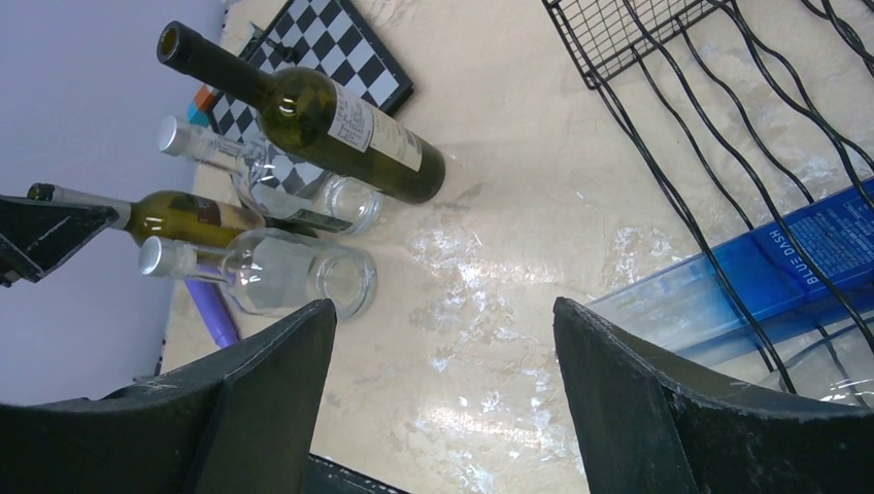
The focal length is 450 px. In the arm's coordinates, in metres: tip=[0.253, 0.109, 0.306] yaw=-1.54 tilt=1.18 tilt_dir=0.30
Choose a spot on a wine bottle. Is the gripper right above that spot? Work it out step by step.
Wine bottle: pixel (320, 122)
Spot straight below the gripper: (622, 364)
Error right in the image ≈ -0.171 m
Error up in the image ≈ 0.184 m
Image right, in the arm's axes = (cos(yaw), sin(yaw)) = (cos(-1.54), sin(-1.54)) = (0.031, -1.000)
Image up, in the arm's axes = (-sin(yaw), cos(yaw)) = (1.000, 0.031)
Move = error right × image right + error up × image up = -0.171 × (0.031, -1.000) + 0.184 × (1.000, 0.031) = (0.179, 0.177) m
Target = tip + move = (0.253, 0.109) + (0.179, 0.177) = (0.432, 0.286) m
Distance to move = √(0.179² + 0.177²) = 0.252 m
Lined up (within 0.02 m)? 0.252 ≥ 0.02, so no
